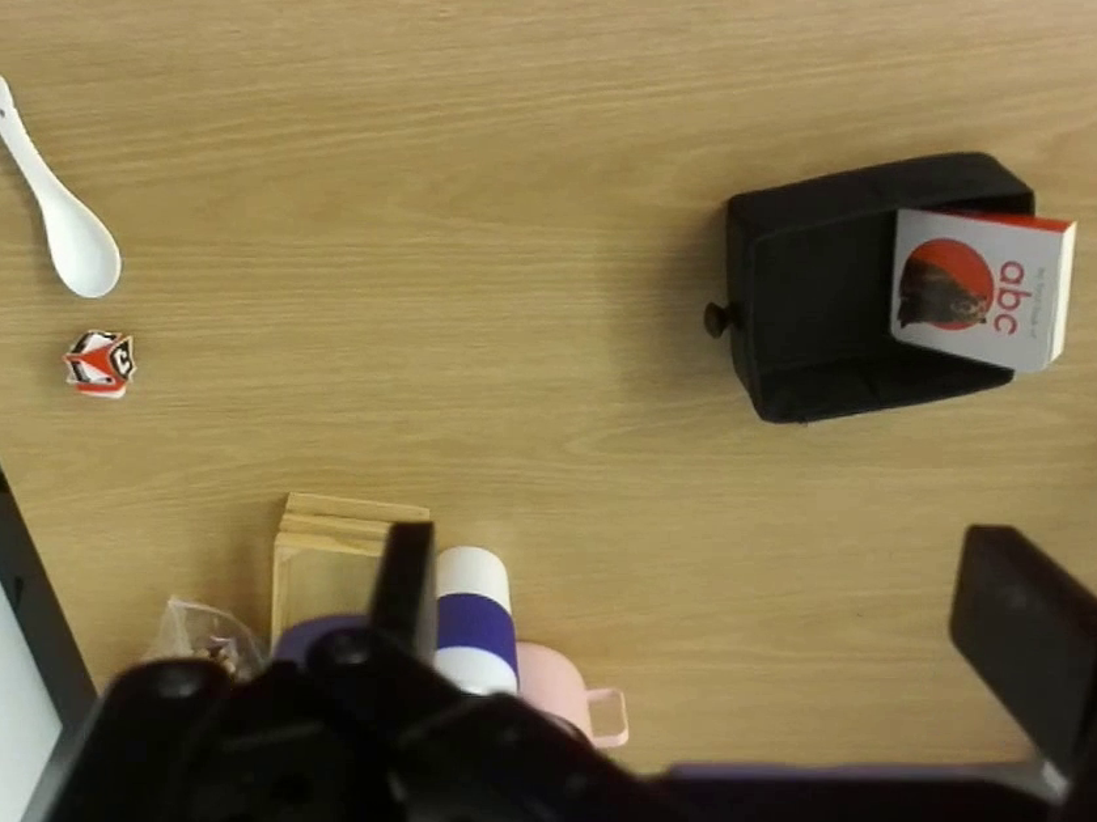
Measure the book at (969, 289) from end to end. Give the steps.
Actual span ≈ 10.8 cm
Opposite edges: (893, 283), (1069, 298)
Span in pixels = √((1069 − 893)² + (298 − 283)²) = 177 px
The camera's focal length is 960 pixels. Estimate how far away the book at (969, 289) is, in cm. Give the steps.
Distance = focal length × actual span ÷ span in pixels = 960 × 10.8 ÷ 177 = 58.6 cm
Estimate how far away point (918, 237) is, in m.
0.611
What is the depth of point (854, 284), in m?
0.657
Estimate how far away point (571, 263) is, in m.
0.653
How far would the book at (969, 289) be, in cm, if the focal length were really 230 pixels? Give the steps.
Distance = focal length × actual span ÷ span in pixels = 230 × 10.8 ÷ 177 = 14.0 cm
